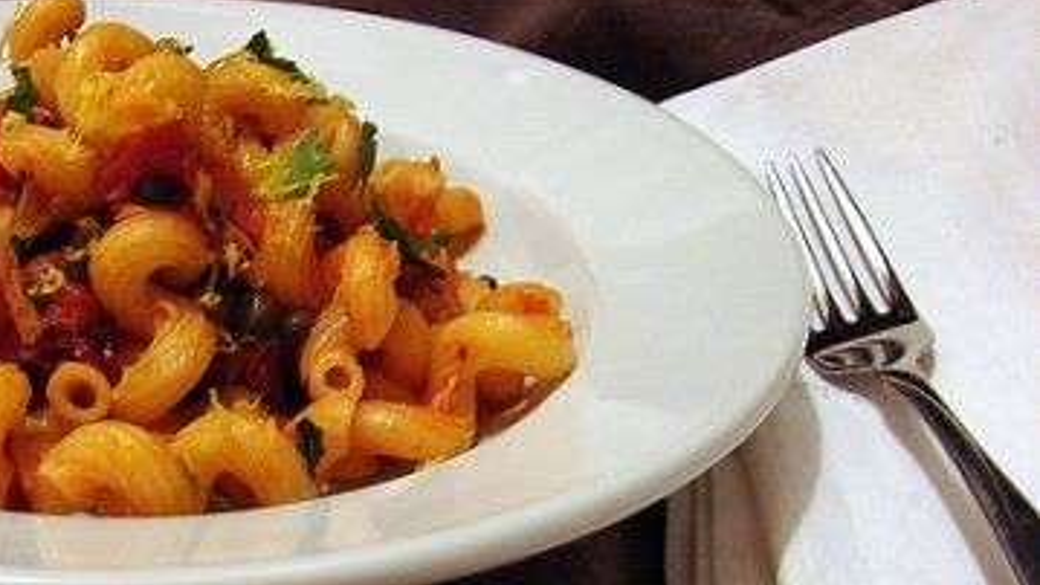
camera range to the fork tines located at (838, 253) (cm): 46.9
